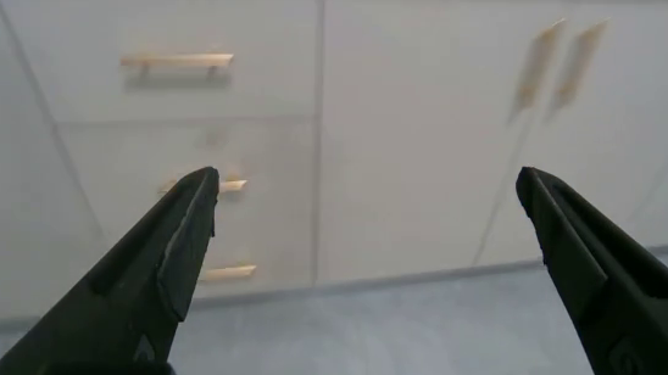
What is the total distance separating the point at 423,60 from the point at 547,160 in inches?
16.95

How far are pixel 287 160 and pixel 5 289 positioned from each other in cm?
66.2

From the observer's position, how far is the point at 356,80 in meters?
0.681

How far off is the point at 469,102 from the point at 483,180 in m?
0.225

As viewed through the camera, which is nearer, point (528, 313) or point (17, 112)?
point (17, 112)

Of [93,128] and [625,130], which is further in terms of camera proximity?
[625,130]

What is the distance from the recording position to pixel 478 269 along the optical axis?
111.2 cm

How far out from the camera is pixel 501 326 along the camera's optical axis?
99.9 centimetres

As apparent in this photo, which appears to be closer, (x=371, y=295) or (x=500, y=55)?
(x=500, y=55)

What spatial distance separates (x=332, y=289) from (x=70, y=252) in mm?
595

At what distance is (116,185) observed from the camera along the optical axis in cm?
71.2

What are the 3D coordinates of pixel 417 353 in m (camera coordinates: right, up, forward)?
(0.199, -0.397, 0.939)

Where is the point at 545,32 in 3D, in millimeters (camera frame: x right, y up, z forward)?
(368, 271, 680)

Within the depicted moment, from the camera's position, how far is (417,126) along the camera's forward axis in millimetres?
768

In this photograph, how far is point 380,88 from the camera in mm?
699

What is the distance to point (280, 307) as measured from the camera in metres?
1.009

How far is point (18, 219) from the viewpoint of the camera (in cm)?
72.4

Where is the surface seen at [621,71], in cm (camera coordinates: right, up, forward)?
(56.9, 23.1, 77.0)

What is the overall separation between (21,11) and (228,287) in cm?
68.6

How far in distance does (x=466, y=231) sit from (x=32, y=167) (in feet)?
3.035

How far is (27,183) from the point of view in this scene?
67.7 centimetres
